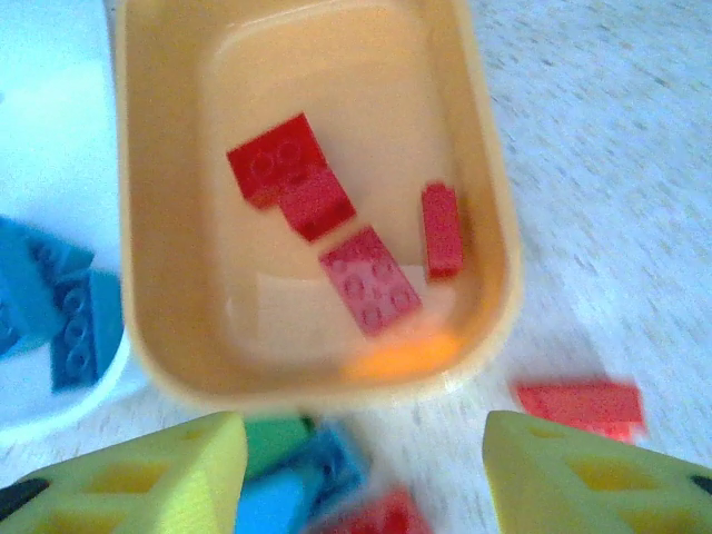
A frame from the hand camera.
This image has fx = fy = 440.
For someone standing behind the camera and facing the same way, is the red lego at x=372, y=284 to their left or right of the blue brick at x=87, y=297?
right
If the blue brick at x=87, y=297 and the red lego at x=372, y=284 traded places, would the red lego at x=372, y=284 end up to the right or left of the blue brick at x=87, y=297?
left
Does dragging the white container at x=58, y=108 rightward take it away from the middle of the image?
no
